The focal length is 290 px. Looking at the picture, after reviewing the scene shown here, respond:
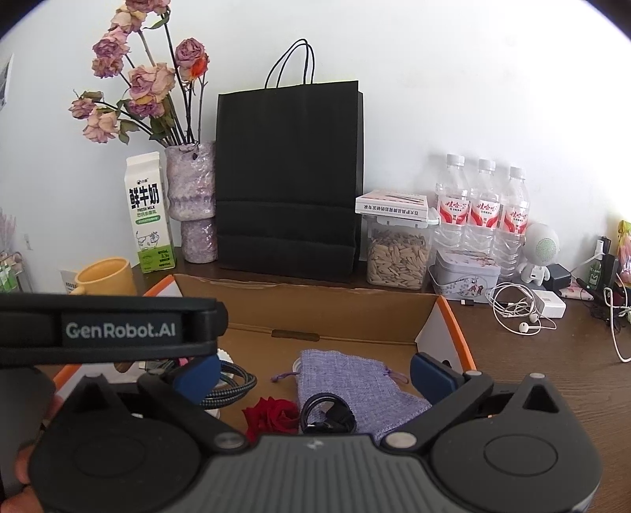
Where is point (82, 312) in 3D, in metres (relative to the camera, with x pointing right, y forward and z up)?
(-0.060, 0.058, -0.007)

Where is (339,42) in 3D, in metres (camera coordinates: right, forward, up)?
(0.043, 0.410, 0.454)

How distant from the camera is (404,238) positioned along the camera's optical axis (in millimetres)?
435

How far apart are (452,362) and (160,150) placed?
0.73 meters

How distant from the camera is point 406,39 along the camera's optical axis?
1.244 feet

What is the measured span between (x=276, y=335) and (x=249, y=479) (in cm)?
31.1

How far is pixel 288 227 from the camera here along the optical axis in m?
0.48

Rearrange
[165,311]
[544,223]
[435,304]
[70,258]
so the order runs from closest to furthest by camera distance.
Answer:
[165,311]
[435,304]
[544,223]
[70,258]

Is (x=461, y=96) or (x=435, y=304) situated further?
(x=461, y=96)

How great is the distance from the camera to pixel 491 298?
16.69 inches

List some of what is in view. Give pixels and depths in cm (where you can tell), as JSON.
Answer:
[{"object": "lilac woven pouch", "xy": [355, 378], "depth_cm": 26.3}, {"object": "small black cable", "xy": [329, 414]}]

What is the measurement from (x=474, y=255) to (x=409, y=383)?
286 millimetres

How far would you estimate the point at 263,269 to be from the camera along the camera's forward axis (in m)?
0.52

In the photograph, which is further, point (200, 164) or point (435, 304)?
point (200, 164)

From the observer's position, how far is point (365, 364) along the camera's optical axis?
28.6 centimetres

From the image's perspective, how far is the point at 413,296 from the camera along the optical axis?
308 millimetres

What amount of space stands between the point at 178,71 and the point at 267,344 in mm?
444

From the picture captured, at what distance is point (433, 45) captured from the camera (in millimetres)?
371
